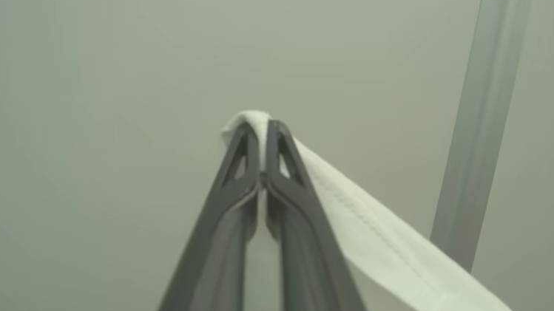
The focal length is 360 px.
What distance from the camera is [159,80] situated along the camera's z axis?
42.5cm

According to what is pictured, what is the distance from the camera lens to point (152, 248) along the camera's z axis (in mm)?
459

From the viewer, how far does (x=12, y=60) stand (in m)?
0.386

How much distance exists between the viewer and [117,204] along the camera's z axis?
0.441 m

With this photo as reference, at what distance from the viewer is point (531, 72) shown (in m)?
0.513

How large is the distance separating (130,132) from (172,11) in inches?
6.19

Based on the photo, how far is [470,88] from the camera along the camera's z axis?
0.501 metres

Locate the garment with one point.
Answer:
(404, 272)

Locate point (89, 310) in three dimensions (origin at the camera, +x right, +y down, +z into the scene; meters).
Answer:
(-0.237, 0.196, 0.456)

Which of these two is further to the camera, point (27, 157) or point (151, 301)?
point (151, 301)

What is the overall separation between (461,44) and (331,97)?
7.69 inches

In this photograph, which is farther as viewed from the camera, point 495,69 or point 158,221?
point 495,69

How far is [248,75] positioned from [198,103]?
72mm

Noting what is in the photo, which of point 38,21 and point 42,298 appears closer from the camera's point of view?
point 38,21

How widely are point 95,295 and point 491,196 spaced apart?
55.1 cm

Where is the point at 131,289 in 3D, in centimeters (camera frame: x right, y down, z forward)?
(-18.5, 17.0, 46.2)

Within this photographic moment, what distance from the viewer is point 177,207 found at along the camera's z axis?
1.501 ft

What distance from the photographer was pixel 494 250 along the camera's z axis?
1.831ft
